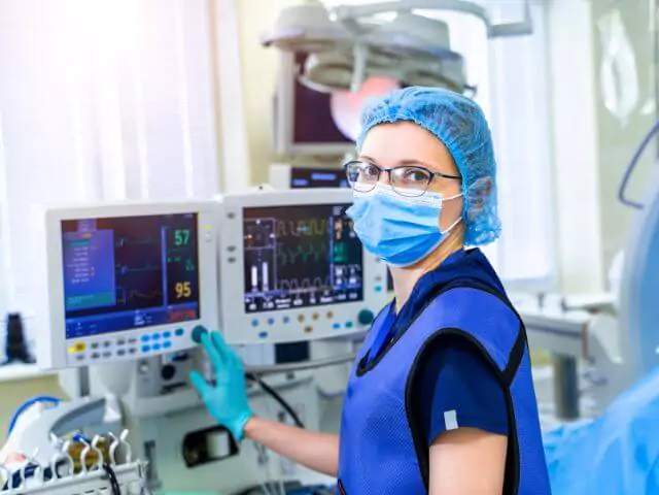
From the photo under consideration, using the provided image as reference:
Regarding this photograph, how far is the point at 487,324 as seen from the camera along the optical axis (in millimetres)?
997

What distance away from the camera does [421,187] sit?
113cm

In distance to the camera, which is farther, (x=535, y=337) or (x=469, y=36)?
(x=469, y=36)

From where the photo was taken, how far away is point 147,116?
7.46ft

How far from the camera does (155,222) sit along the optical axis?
1453mm

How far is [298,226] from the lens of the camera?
64.4 inches

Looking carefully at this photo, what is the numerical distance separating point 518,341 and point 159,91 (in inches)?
63.7

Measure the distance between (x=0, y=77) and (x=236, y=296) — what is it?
1.11m

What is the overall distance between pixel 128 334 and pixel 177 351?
0.13 meters

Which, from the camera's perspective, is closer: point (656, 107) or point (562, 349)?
point (562, 349)

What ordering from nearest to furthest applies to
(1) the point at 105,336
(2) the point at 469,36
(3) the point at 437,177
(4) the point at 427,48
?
(3) the point at 437,177 < (1) the point at 105,336 < (4) the point at 427,48 < (2) the point at 469,36

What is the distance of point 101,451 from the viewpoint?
1.31 meters

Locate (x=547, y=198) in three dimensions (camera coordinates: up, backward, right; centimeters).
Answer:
(22, -325, 97)

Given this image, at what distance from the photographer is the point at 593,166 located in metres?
3.16

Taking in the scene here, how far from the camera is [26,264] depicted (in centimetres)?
214

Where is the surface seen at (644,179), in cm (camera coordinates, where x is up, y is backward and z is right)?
(30, -323, 139)

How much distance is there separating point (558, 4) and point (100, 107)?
2.04 metres

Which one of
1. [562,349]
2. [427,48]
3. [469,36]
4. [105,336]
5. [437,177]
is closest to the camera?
[437,177]

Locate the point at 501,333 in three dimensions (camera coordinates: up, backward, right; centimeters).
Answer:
(-12, -100, 24)

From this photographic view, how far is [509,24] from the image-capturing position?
2.04 m

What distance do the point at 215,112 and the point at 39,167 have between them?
0.58 m

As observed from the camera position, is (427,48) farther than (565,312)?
No

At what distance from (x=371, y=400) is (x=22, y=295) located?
1461mm
